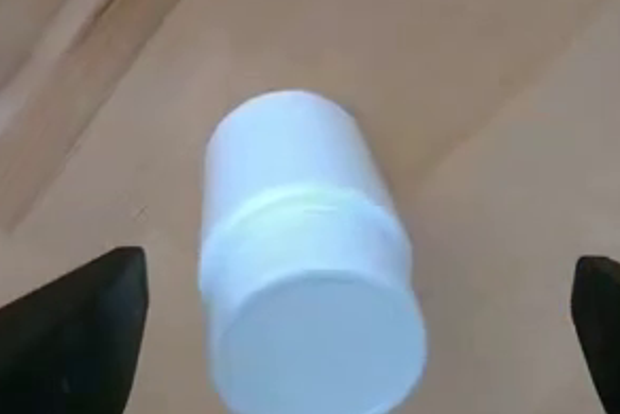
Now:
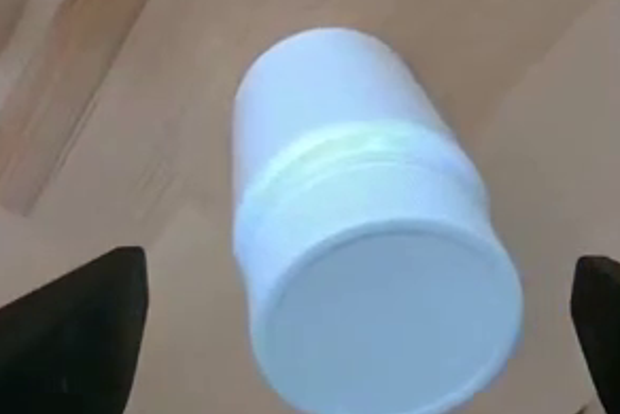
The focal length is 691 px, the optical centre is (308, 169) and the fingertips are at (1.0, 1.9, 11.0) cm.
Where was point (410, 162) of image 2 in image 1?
[352, 222]
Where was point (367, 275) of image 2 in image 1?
[308, 311]
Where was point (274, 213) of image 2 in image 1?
[238, 252]
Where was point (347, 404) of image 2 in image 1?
out of view
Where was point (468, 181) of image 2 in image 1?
[397, 244]
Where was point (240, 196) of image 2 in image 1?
[208, 232]
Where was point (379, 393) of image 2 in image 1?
[312, 408]
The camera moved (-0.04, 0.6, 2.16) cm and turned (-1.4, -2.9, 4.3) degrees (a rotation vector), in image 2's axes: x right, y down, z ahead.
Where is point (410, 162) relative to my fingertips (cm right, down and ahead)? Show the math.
In image 1: (352, 222)
Lens distortion: small
Without the rotation = (352, 222) rotated by (1.4, 2.9, -4.3) degrees = (390, 200)
Disparity in y = 200 - 162 = 38 px
Pixels from centre = 200 - 169 = 31 px
Depth = (focal length * move down - pixels from centre * move ahead) / disparity = (691 * 0.6 - 31 * 2.16) / 38 = (414.6 - 66.96) / 38 = 347.64 / 38 = 9.1 cm
Right of the camera = (x - centre x) * depth / focal length = (410 - 308) * 9.1 / 691 = 1.3 cm
Down from the camera = (y - centre y) * depth / focal length = (162 - 169) * 9.1 / 691 = -0.1 cm
From the fingertips = (right, down, depth) - fingertips = (1.3, -0.1, 9.1) - (1.0, 1.9, 11.0) = (0.3, -2.0, -1.9) cm
Between the fingers? no
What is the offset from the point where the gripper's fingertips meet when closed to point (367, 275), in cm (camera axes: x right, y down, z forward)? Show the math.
In image 1: (308, 311)
Lens distortion: small
Without the rotation = (308, 311) rotated by (1.4, 2.9, -4.3) degrees = (353, 292)
Disparity in y = 292 - 275 = 17 px
Pixels from centre = 292 - 169 = 123 px
Depth = (focal length * move down - pixels from centre * move ahead) / disparity = (691 * 0.6 - 123 * 2.16) / 17 = (414.6 - 265.68) / 17 = 148.92 / 17 = 8.8 cm
Right of the camera = (x - centre x) * depth / focal length = (367 - 308) * 8.8 / 691 = 0.8 cm
Down from the camera = (y - centre y) * depth / focal length = (275 - 169) * 8.8 / 691 = 1.3 cm
From the fingertips = (right, down, depth) - fingertips = (0.8, 1.3, 8.8) - (1.0, 1.9, 11.0) = (-0.2, -0.6, -2.2) cm
Between the fingers? maybe
